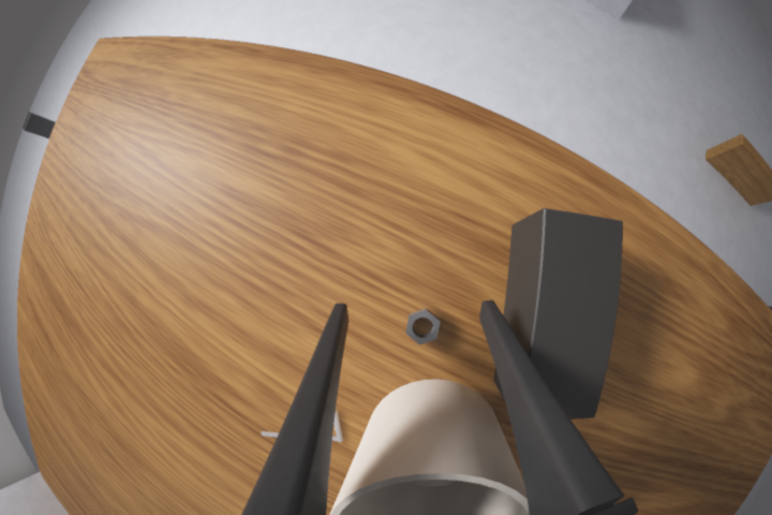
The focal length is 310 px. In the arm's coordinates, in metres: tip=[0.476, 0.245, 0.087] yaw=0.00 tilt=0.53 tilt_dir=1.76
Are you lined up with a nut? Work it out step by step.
Nut: at (417, 335)
Spot straight below the gripper: (417, 304)
Gap right in the picture ~ 0.000 m
Gap up in the picture ~ -0.018 m
Picture right, in the arm's axes = (cos(yaw), sin(yaw)) = (cos(0.00), sin(0.00)) = (1.000, 0.000)
Picture up, in the arm's axes = (-sin(yaw), cos(yaw)) = (0.000, 1.000)
Move = gap right * picture right + gap up * picture up = 0.000 * (1.000, 0.000) + (-0.018) * (0.000, 1.000) = (0.000, -0.018) m
Target = tip + move = (0.476, 0.245) + (0.000, -0.018) = (0.476, 0.227) m
Length of the move = sqrt(0.000**2 + (-0.018)**2) = 0.018 m
Lined up (within 0.02 m)? 0.018 < 0.02, so yes
